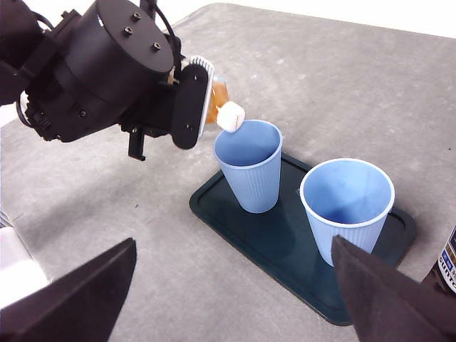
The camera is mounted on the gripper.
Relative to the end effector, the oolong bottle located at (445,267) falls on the right.
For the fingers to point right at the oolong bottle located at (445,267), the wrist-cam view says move down.
